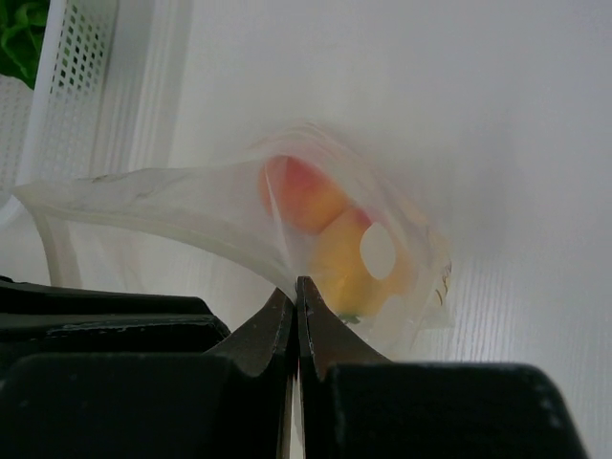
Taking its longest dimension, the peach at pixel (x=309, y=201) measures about 0.087 m.
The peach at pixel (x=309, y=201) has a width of 0.059 m.
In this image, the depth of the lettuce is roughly 0.340 m.
